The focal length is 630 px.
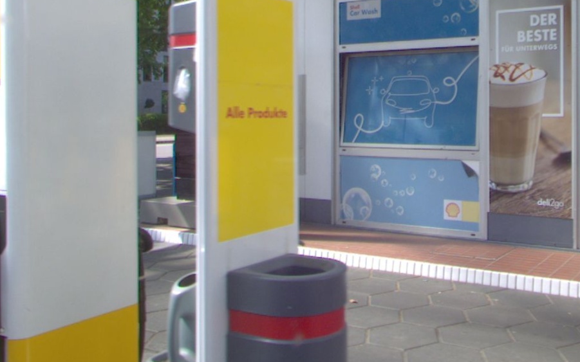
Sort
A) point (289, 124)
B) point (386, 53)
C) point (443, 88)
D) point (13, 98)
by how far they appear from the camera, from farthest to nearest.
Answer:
point (386, 53) → point (443, 88) → point (13, 98) → point (289, 124)

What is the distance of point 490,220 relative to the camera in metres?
6.73

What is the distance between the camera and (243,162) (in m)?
8.63

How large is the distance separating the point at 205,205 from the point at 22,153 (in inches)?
228

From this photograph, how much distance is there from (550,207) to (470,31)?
6.73 ft

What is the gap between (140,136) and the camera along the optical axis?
8.48 feet

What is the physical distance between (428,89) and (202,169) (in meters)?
3.10

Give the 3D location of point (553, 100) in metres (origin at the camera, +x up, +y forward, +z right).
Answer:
(0.79, 6.22, 2.74)

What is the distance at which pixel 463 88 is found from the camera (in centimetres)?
692

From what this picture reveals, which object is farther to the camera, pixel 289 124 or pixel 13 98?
pixel 13 98

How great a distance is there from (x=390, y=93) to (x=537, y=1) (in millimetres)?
2051

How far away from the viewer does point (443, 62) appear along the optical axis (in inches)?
279

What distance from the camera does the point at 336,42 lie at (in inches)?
309

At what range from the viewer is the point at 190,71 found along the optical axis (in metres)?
1.88

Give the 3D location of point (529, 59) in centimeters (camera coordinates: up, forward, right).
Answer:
(123, 634, 253)

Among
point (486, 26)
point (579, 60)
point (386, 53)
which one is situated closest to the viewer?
point (579, 60)

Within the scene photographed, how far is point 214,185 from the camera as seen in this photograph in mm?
8411

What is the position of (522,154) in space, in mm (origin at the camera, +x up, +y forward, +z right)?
(252, 6465, 2464)

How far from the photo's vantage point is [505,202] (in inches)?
261

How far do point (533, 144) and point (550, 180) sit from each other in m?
0.40

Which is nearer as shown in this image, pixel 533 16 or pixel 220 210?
pixel 533 16

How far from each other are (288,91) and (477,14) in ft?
17.3
